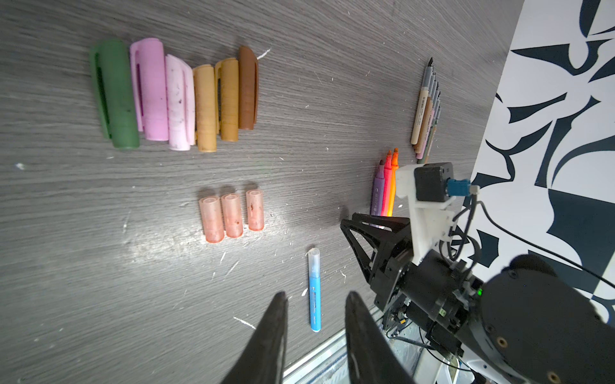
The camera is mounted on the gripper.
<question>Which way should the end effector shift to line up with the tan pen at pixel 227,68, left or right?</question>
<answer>left</answer>
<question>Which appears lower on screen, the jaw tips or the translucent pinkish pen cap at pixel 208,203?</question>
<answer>the jaw tips</answer>
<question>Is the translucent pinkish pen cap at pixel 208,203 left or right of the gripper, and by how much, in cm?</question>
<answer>left 8.5 centimetres</answer>
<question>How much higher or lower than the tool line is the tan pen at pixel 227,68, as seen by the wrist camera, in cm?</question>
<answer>up 8.8 centimetres</answer>
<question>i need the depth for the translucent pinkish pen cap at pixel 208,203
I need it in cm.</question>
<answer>17.4 centimetres</answer>
